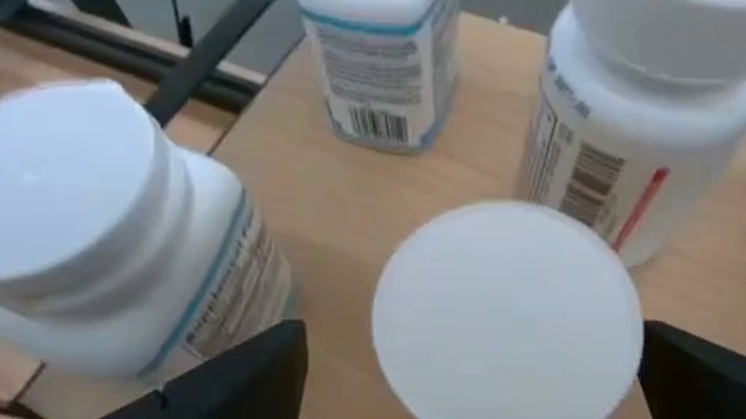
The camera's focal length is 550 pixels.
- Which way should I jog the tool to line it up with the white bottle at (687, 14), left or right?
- Relative to the end effector, the white bottle at (687, 14) falls on the right.
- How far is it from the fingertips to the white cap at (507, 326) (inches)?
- The white cap at (507, 326) is located 0.7 in from the end effector's fingertips.
